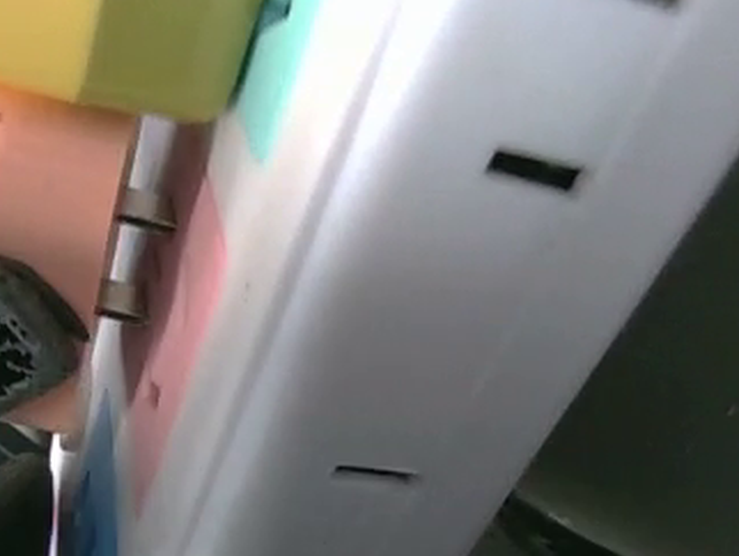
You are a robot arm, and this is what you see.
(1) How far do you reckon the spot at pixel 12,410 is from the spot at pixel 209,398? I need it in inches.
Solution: About 1.0 inches
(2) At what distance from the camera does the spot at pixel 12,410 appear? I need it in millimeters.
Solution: About 84 millimeters
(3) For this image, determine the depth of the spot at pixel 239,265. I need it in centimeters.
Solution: About 6.9 centimeters
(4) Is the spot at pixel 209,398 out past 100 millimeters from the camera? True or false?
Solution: False
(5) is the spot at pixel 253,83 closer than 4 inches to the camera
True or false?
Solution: True
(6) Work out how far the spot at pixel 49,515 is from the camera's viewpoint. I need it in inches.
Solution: About 4.3 inches
